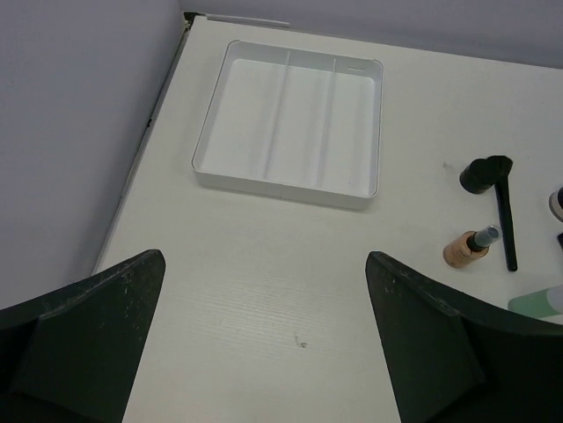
if the gripper shifts left, is it moving toward the small tan bottle? Answer yes or no.
No
Horizontally in the photo, is the path from the white tray located at (290,132) to the small tan bottle to the right or to the left?
right
Image-space vertical direction needed to move the small tan bottle onto the white tray located at (290,132): up or down?
up
Assess: does a 70 centimeters forward motion of the gripper leave the fingertips short of the white tray located at (290,132)? Answer yes or no.
No
